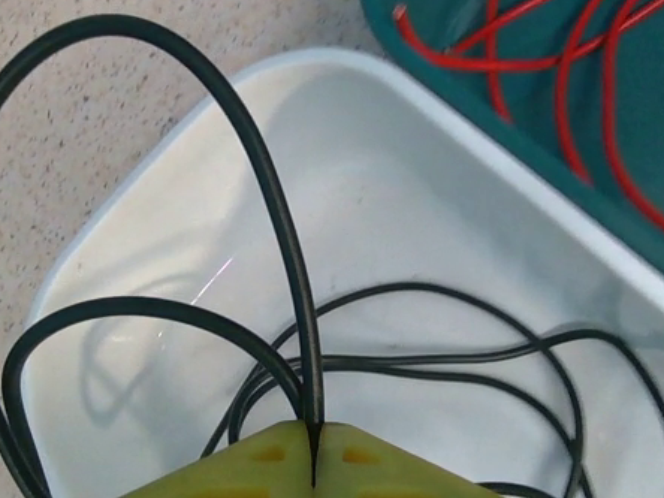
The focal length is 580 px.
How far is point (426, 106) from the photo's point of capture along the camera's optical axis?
0.159m

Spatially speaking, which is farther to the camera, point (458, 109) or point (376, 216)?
point (376, 216)

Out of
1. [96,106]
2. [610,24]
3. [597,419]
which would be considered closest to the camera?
[597,419]

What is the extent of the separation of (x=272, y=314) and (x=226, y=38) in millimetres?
139

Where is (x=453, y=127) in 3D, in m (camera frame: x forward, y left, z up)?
(0.155, -0.032, 0.032)

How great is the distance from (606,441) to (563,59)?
4.98 inches

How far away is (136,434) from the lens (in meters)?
0.212

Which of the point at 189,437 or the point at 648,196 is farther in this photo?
the point at 189,437

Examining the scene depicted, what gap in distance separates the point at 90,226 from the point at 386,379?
0.115 meters

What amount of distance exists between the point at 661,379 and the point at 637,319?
0.034 metres

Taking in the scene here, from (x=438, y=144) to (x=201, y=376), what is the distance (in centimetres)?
13.3

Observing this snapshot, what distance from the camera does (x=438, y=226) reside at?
214 millimetres

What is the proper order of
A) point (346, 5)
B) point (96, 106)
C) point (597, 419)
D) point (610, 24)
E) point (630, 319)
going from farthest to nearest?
point (96, 106)
point (346, 5)
point (610, 24)
point (597, 419)
point (630, 319)

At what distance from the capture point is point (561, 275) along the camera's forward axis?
0.174 m

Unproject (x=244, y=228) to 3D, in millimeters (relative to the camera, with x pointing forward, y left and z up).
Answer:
(233, 35, 8)

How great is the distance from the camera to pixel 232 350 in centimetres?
23.1

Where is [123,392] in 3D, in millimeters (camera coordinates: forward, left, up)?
(217, 79, -54)

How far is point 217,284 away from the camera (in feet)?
0.778

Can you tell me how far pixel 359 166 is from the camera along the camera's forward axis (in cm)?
22.7

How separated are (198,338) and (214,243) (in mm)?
41

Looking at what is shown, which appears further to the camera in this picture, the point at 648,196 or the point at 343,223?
the point at 343,223

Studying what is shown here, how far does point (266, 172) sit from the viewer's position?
9.9 cm

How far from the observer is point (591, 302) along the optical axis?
17.1 centimetres
